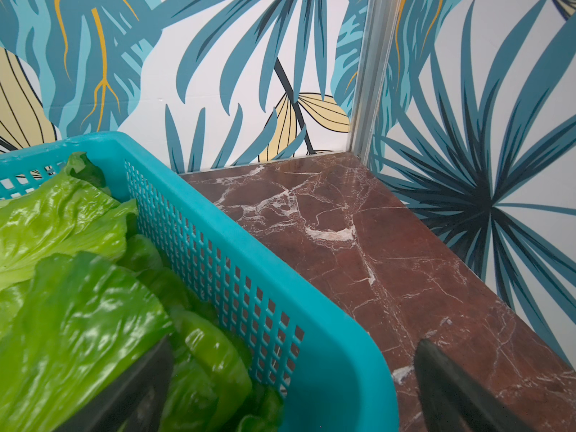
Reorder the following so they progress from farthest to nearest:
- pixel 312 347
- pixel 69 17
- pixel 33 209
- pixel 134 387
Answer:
pixel 69 17
pixel 33 209
pixel 312 347
pixel 134 387

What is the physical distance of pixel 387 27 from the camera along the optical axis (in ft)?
1.262

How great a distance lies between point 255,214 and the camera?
338 mm

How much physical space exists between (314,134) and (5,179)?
42.9 centimetres

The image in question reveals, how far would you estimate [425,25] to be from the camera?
1.074 ft

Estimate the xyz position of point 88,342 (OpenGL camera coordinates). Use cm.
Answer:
(-7.2, -4.3, -8.9)

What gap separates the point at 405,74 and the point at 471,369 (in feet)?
1.216

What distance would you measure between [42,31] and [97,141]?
176 millimetres

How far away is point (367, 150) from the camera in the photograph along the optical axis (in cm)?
49.8

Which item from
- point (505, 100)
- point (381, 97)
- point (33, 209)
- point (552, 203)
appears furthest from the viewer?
point (381, 97)

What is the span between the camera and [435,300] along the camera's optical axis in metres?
0.244

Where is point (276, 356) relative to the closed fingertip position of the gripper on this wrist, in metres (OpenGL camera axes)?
(-0.009, -0.031, -0.055)

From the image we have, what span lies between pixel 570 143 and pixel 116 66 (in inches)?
20.70

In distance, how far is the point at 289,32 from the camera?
0.379 meters

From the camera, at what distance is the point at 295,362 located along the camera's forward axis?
137 mm

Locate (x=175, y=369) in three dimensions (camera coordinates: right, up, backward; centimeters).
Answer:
(-4.4, -5.6, -9.7)

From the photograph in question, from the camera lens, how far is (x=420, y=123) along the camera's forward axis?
1.193 feet

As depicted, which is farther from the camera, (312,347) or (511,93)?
(511,93)

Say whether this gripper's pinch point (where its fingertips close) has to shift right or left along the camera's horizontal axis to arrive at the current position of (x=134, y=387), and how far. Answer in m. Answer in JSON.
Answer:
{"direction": "left", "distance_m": 0.049}

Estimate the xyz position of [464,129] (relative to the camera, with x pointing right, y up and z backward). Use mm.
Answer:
(220, 101, -299)

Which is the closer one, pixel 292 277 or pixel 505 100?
pixel 292 277

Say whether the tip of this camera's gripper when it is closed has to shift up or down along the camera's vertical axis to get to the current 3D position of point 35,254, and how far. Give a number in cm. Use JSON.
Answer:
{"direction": "up", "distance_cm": 2.3}

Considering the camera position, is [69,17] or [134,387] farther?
[69,17]

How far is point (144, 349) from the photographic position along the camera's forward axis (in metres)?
0.091

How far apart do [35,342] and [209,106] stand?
383 mm

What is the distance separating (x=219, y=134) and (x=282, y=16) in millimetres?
199

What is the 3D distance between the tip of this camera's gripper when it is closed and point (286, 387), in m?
0.073
